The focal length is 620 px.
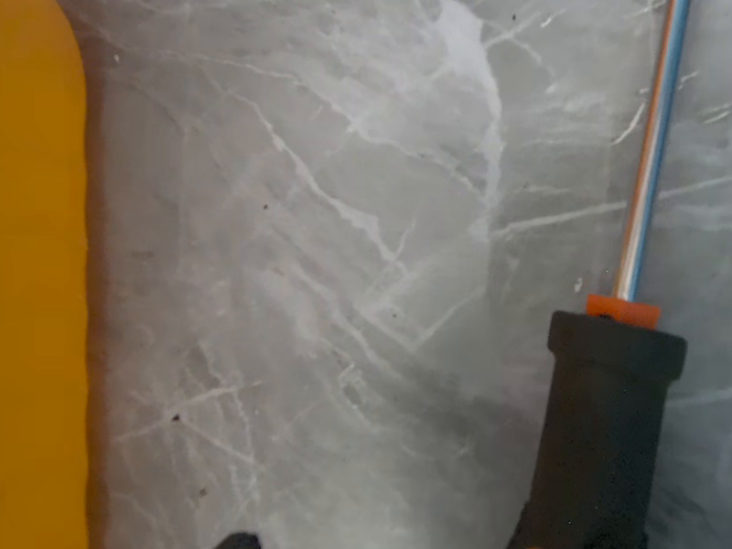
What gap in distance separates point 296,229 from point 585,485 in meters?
0.083

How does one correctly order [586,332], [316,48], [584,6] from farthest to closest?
[316,48] > [584,6] > [586,332]

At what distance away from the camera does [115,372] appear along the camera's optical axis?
0.545 ft

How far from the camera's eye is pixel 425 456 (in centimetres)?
13.3

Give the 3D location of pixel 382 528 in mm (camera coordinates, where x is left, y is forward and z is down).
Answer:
(-5, 137, 49)

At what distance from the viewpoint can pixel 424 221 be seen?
0.447ft

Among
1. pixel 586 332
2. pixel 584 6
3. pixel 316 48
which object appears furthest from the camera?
pixel 316 48

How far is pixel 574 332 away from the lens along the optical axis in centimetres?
10.1

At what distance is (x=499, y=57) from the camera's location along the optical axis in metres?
0.131

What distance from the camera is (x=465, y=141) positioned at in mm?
133

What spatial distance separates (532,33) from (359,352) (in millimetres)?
75

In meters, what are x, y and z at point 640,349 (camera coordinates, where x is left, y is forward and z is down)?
(-0.045, 0.095, 0.012)

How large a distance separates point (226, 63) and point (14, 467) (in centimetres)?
8.8

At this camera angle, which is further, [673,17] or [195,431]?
[195,431]

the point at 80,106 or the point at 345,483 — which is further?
the point at 80,106

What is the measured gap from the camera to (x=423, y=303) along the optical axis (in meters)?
0.135

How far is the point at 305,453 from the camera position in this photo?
0.145 metres

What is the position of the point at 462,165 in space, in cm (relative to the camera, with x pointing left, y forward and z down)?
(-2.1, 13.3, -2.2)

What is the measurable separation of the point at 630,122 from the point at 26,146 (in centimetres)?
12.6

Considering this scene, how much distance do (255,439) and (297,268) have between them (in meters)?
0.036

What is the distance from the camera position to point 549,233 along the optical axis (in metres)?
0.124

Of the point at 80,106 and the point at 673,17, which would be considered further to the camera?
the point at 80,106

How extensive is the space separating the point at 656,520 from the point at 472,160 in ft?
0.256
